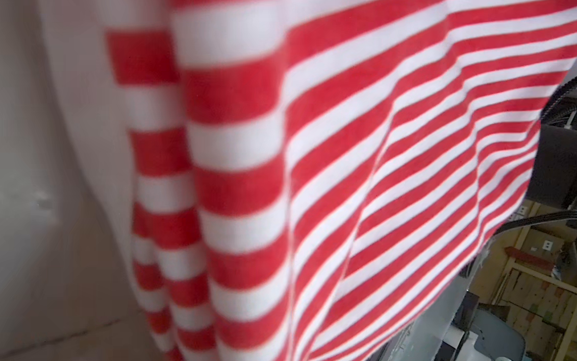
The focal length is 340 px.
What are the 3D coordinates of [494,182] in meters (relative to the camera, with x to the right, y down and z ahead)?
(0.097, 0.002, 0.179)

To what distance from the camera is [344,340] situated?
0.123 m

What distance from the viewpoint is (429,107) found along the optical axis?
114 millimetres

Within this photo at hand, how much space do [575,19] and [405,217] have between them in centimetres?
10.2

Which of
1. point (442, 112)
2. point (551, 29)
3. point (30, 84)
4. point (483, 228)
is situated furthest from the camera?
point (483, 228)

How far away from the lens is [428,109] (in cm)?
11.4

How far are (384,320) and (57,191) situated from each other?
125mm

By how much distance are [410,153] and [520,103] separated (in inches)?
2.96

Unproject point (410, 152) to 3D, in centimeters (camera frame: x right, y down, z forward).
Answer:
(3.8, -0.8, 11.8)

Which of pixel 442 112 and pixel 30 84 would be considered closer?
pixel 30 84

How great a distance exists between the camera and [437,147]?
0.424ft

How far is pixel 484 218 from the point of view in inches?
7.16

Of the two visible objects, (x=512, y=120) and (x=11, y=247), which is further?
(x=512, y=120)

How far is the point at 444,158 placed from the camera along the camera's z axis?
13.6 centimetres

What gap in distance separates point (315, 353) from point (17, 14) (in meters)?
0.112

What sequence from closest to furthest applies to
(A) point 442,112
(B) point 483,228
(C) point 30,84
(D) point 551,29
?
(C) point 30,84 → (A) point 442,112 → (D) point 551,29 → (B) point 483,228

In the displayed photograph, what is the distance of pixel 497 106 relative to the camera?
0.500 ft

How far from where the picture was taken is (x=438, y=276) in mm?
159

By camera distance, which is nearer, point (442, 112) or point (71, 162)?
point (71, 162)

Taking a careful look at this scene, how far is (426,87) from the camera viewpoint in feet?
0.348

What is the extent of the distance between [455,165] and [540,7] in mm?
58

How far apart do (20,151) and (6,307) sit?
0.082ft

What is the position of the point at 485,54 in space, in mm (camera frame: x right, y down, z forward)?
(66, -40, 130)
